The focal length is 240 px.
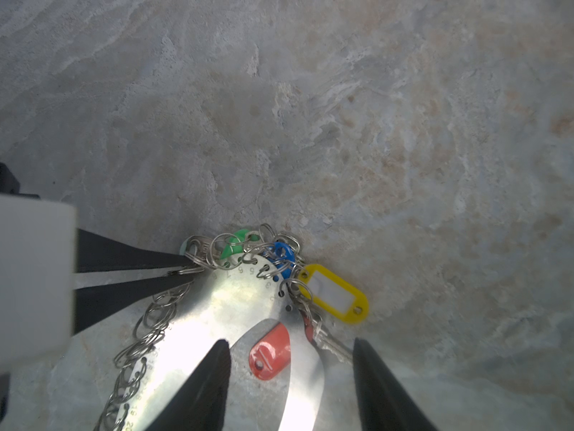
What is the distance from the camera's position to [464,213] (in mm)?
153

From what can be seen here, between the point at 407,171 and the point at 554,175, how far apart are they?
0.09 m

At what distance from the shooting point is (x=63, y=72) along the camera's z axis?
214 millimetres

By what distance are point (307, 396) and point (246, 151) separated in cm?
16.0

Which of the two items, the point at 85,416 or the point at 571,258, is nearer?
the point at 571,258

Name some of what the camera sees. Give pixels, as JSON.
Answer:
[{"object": "silver wire ring", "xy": [181, 271]}]

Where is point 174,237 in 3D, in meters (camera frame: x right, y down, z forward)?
(-0.083, 0.015, 0.180)

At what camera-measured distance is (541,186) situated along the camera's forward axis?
149 millimetres

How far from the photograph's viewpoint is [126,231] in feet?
0.61

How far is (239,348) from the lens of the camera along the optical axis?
0.537 feet

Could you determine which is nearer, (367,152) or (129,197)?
(367,152)

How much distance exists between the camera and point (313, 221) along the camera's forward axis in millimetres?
167

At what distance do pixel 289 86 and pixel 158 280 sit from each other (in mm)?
151

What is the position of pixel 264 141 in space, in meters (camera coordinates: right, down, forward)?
(-0.017, -0.051, 0.179)

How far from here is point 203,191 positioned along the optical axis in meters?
0.18

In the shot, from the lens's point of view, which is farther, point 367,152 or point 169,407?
point 367,152

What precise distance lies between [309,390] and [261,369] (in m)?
0.03

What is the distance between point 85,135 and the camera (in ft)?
0.67
